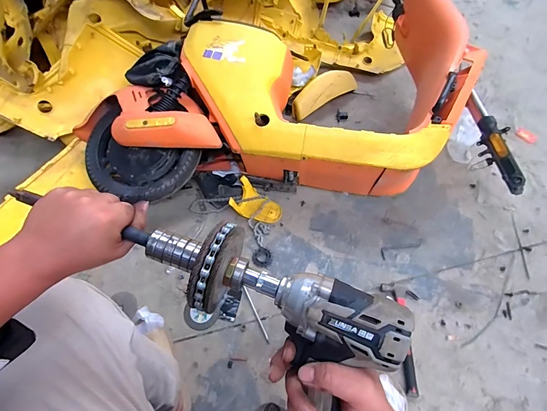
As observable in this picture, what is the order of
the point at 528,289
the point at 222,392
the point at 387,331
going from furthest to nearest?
the point at 528,289
the point at 222,392
the point at 387,331

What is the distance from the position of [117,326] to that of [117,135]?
2.248 feet

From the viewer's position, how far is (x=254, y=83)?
966mm

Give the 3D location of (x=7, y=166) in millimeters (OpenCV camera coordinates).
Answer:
(-989, -143, 1189)

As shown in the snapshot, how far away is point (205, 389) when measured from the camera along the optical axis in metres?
0.81

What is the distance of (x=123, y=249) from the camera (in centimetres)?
35.7

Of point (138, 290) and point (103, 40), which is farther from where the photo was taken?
point (103, 40)

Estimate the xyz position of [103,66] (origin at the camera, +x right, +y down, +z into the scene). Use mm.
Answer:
(-589, -479, 1107)

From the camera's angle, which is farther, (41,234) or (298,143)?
(298,143)

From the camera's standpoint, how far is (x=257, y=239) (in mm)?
1013

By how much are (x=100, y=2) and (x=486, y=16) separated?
1789 millimetres

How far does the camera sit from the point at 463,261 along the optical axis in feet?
3.15

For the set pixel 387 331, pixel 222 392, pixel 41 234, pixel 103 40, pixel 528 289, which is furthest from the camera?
pixel 103 40

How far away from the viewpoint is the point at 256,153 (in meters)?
0.91

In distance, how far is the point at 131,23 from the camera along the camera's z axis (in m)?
1.25

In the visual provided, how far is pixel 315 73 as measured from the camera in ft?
4.25

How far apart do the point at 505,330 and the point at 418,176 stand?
54.1 cm

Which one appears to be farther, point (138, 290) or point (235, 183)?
point (235, 183)

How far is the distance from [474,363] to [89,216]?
3.090ft

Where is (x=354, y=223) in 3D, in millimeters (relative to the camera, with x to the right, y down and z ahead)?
(267, 57, 1045)

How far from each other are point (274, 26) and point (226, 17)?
0.715 feet

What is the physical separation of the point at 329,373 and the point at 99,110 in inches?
43.34

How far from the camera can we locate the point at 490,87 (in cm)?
138.4
